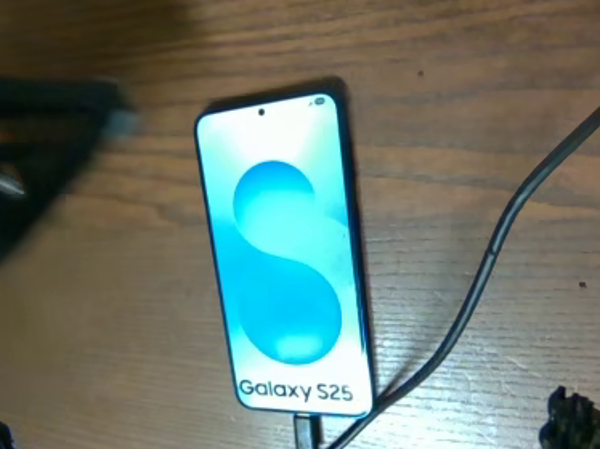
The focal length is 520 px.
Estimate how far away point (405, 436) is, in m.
0.26
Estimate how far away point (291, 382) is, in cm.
27.0
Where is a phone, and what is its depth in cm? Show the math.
Location: (273, 135)
Edge pixels: (267, 94), (306, 410)
Size in pixels = √((306 - 267)² + (410 - 94)²) = 318 px
Physical size ≈ 15.8 cm
Distance from the camera = focal length · physical size / size in pixels = 520 · 15.8 / 318 = 25.8 cm
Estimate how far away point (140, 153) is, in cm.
28.0
